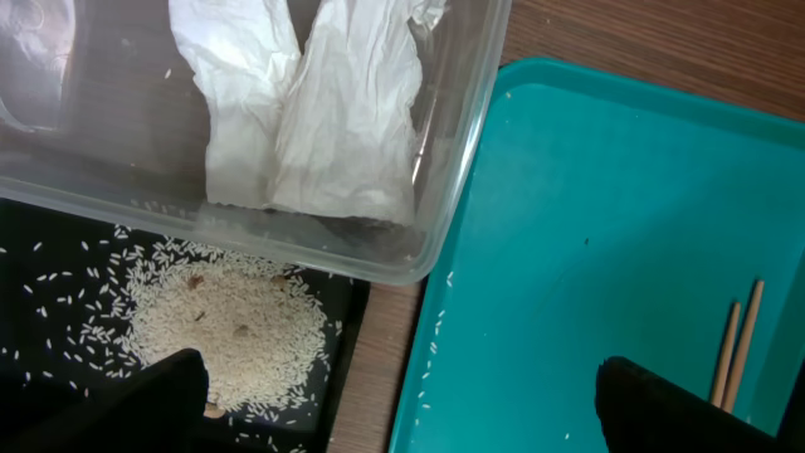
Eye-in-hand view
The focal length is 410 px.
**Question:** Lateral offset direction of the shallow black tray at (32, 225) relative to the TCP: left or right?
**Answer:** left

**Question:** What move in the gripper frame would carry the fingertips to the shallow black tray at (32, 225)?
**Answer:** left: 25.5 cm, down: 4.9 cm and forward: 17.8 cm

